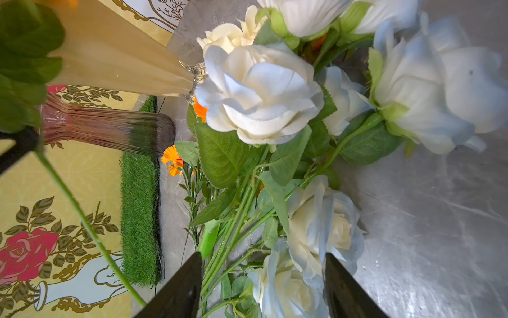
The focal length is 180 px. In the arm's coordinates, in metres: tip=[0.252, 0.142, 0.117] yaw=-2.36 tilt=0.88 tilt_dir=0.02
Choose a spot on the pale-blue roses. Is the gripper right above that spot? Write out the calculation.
Pale-blue roses: at (321, 220)
Spot straight below the gripper: (308, 237)
Gap right in the image ~ 0.009 m
Gap up in the image ~ 0.012 m
Image right, in the arm's axes = (cos(yaw), sin(yaw)) = (cos(-2.36), sin(-2.36)) = (-0.710, -0.704)
Image up, in the arm's axes = (-sin(yaw), cos(yaw)) = (0.704, -0.710)
Move = gap right * image right + gap up * image up = 0.009 * (-0.710, -0.704) + 0.012 * (0.704, -0.710) = (0.002, -0.015) m
New position = tip + move = (0.252, 0.142) + (0.002, -0.015) = (0.254, 0.127) m
Length of the move = sqrt(0.002**2 + (-0.015)**2) = 0.015 m
Lined up (within 0.02 m)? 0.015 < 0.02, so yes
